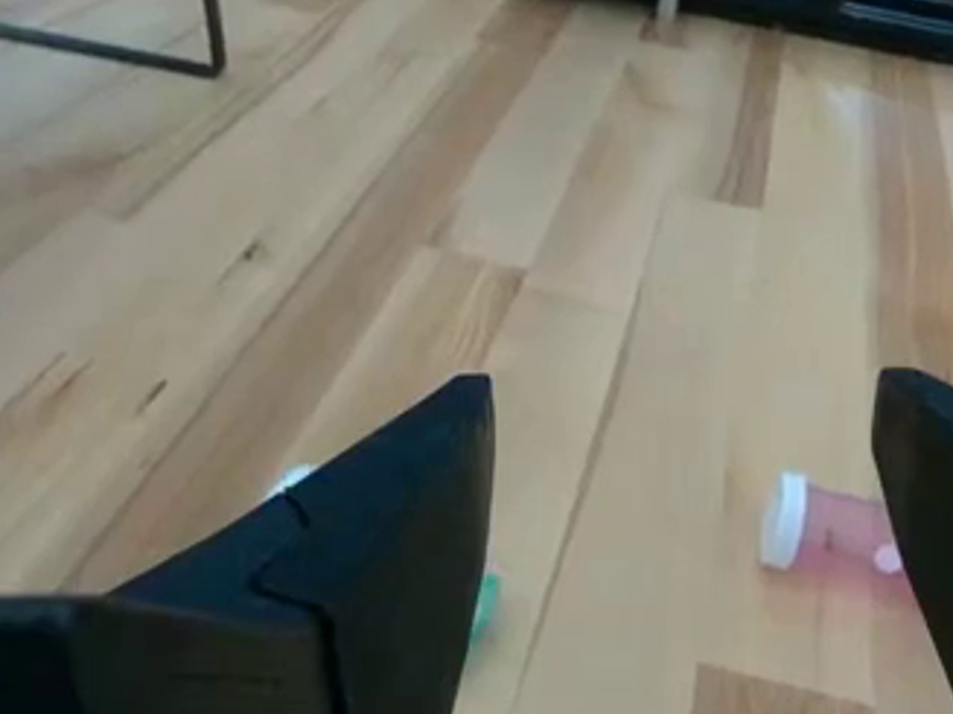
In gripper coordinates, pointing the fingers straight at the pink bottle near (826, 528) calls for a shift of 5.8 centimetres right and 12.0 centimetres down.
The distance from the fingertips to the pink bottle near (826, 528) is 19.4 centimetres.
